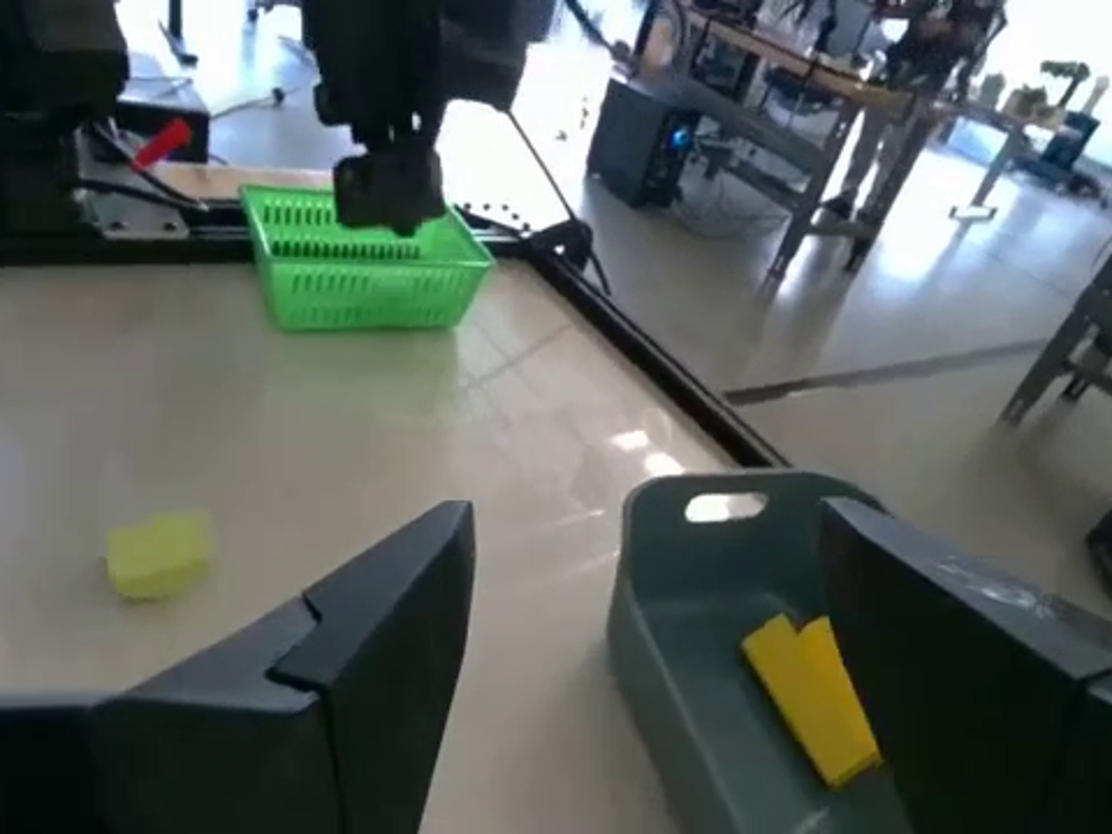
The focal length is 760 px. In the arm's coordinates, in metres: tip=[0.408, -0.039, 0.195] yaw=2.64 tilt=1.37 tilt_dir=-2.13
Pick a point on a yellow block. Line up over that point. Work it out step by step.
Yellow block: pixel (807, 682)
Spot straight below the gripper: below the image
Error right in the image: about 0.137 m
Error up in the image: about 0.140 m
Image right, in the arm's axes = (cos(yaw), sin(yaw)) = (cos(2.64), sin(2.64)) = (-0.877, 0.481)
Image up, in the arm's axes = (-sin(yaw), cos(yaw)) = (-0.481, -0.877)
Move = error right * image right + error up * image up = 0.137 * (-0.877, 0.481) + 0.140 * (-0.481, -0.877) = (-0.187, -0.057) m
New position = tip + move = (0.408, -0.039) + (-0.187, -0.057) = (0.221, -0.096) m
Distance to move = sqrt((-0.187)^2 + (-0.057)^2) = 0.195 m
Lined up before moving (within 0.02 m)? 0.195 >= 0.02, so no
